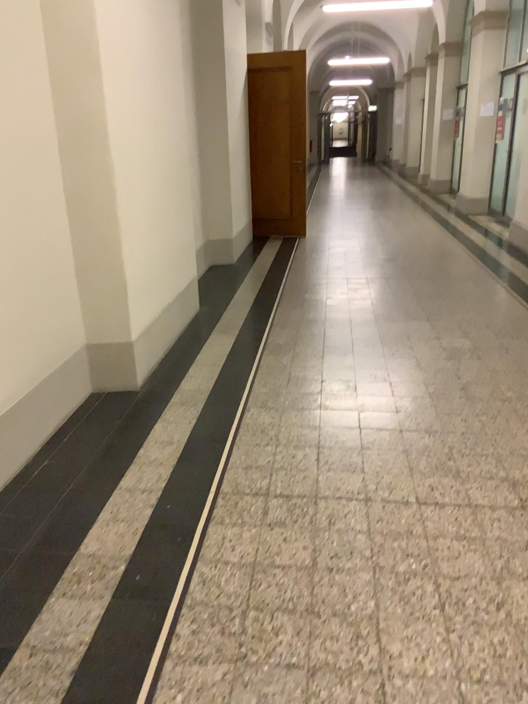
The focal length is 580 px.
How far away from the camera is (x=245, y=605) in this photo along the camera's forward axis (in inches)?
72.3

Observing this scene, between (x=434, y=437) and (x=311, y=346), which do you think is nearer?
(x=434, y=437)

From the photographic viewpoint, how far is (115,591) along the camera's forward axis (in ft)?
6.24

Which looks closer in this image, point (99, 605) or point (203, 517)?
point (99, 605)

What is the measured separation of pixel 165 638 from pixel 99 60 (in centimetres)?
258

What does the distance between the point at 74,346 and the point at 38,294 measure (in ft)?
1.54

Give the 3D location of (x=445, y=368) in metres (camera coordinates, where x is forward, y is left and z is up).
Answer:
(3.62, -1.13, -0.15)

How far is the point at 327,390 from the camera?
3.35 meters

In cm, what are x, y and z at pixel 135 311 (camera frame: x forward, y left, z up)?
(348, 76, 20)

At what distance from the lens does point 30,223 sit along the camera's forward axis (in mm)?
2674

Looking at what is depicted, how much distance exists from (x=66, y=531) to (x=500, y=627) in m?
1.53

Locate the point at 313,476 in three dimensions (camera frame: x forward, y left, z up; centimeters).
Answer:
(253, -22, -57)

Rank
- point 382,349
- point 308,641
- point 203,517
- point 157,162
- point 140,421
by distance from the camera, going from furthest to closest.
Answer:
point 382,349, point 157,162, point 140,421, point 203,517, point 308,641

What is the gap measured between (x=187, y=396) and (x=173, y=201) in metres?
1.59

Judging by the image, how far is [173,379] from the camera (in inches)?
140

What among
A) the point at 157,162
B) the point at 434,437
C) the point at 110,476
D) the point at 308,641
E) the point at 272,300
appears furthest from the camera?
the point at 272,300

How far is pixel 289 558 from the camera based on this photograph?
204cm

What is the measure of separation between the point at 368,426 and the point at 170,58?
2884 millimetres

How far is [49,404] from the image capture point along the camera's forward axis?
9.49ft

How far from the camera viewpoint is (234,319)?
451 cm

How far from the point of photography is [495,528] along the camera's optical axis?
2.17 metres

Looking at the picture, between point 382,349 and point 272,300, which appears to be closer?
point 382,349

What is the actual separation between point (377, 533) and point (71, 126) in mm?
2376
